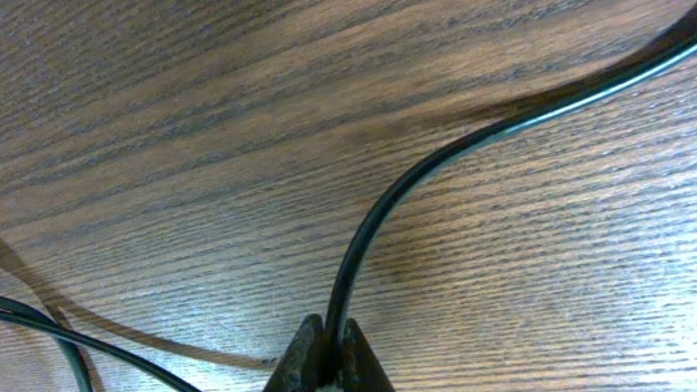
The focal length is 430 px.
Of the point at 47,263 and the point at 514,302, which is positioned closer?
the point at 514,302

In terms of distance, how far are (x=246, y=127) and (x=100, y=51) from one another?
0.169 feet

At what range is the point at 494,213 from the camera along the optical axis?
9.6 cm

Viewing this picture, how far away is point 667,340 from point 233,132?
11.0 cm

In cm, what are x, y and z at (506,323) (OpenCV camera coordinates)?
(3.7, 3.0, 10.1)

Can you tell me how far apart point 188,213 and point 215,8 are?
0.187 ft

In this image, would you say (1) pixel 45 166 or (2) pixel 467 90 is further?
(1) pixel 45 166

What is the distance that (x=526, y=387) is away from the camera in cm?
10.4

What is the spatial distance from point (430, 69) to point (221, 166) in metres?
0.060

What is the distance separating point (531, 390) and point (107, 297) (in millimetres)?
131

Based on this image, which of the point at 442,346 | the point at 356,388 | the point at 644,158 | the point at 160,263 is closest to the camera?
the point at 356,388

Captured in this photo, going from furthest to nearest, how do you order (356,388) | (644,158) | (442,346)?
(442,346), (644,158), (356,388)

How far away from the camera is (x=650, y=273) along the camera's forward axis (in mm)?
89

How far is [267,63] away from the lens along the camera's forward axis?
103mm

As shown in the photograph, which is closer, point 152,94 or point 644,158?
point 644,158

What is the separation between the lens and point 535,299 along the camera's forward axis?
0.322 feet

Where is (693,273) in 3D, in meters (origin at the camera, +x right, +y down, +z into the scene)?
(0.069, 0.016, 0.087)

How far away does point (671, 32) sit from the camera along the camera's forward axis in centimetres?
7.8

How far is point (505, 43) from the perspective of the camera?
0.087m

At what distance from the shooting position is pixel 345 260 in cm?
10.3

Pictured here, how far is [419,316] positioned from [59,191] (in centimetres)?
12.1

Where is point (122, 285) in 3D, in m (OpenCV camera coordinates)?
(-0.075, 0.030, 0.138)

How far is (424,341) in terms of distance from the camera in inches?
4.29
